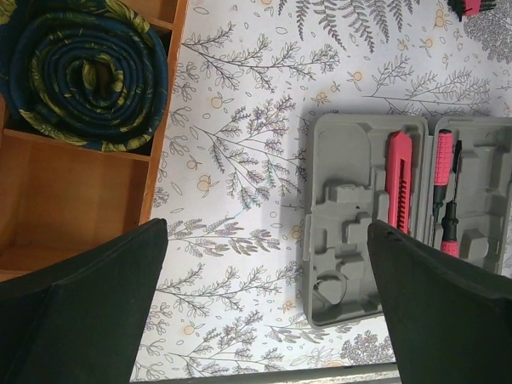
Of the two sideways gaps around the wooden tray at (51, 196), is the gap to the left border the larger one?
no

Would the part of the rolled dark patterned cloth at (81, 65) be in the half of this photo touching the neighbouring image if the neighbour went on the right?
no

